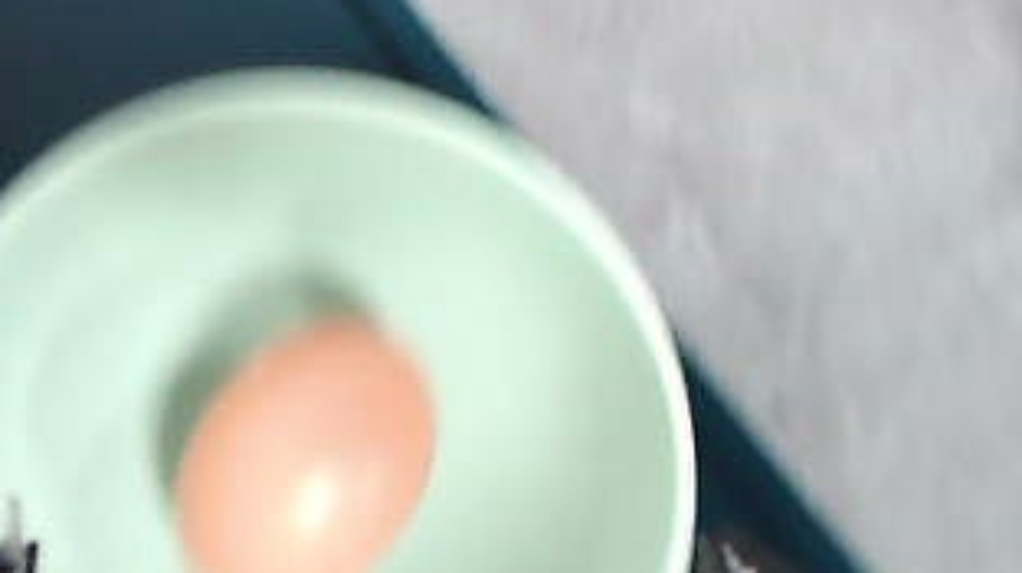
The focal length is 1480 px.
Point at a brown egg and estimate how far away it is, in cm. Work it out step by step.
Position in the image: (299, 479)
Edges: (218, 396), (387, 541)
Size in pixels = sqrt((387 - 218)^2 + (541 - 396)^2) = 223 px
Physical size: about 4.5 cm
Distance = focal length * physical size / size in pixels = 1480 * 4.5 / 223 = 29.9 cm
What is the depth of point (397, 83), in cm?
33.9
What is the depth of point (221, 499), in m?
0.293
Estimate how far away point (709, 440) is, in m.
0.324
